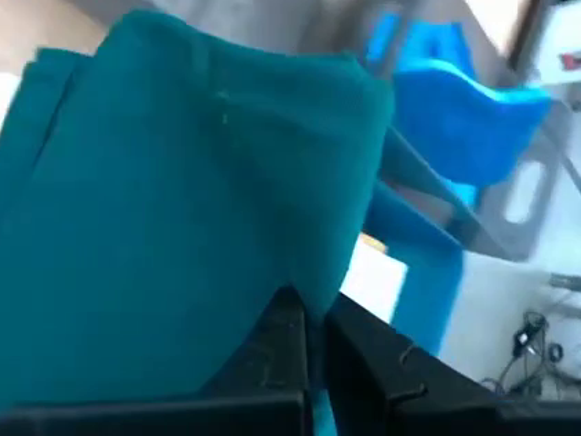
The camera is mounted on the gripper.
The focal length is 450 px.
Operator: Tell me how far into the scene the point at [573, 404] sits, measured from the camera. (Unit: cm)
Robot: 3.7cm
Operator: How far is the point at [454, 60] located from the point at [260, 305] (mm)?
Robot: 272mm
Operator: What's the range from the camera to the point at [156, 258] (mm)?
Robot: 99mm
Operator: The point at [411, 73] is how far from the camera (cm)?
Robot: 25.3cm
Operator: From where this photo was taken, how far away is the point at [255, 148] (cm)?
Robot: 9.6cm
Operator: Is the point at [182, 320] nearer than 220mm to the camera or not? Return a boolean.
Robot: True
